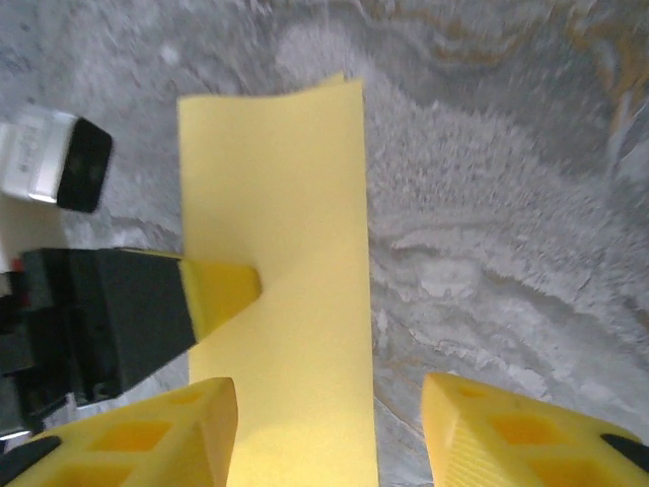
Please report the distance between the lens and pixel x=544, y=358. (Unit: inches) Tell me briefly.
About 5.0 inches from the camera.
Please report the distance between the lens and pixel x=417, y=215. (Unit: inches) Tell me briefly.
About 6.2 inches from the camera.
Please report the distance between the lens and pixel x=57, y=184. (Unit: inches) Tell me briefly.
About 6.9 inches from the camera.
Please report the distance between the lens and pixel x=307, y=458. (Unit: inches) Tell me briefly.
About 8.3 inches from the camera.
